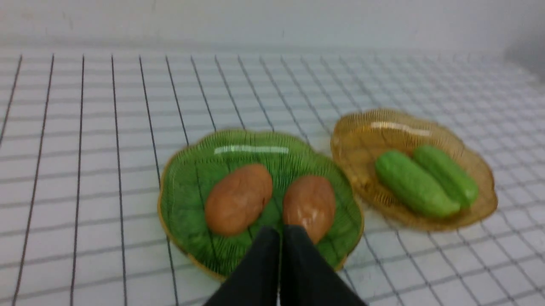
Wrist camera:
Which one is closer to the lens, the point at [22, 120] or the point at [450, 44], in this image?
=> point at [22, 120]
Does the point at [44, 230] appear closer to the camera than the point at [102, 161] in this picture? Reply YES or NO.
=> YES
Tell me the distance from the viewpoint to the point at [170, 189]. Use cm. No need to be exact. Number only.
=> 46
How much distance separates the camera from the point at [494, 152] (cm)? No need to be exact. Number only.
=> 76
